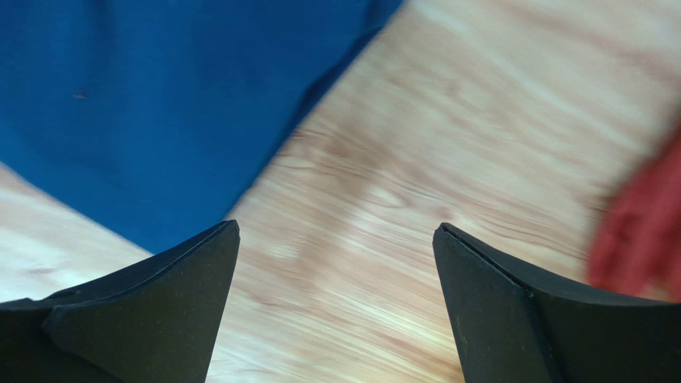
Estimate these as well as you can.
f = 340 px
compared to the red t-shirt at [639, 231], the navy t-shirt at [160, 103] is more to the left in this shot.
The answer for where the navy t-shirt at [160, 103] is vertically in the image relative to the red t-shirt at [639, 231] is up.
